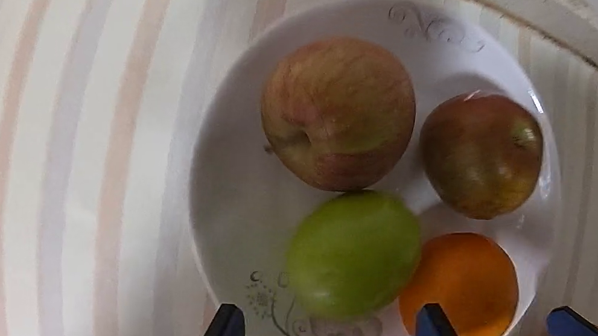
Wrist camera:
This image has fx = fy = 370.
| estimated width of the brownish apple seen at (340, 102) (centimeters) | 6 |
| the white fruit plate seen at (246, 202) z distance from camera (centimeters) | 17 |
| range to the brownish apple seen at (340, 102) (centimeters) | 13 |
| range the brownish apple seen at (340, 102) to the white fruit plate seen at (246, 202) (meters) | 0.07 |
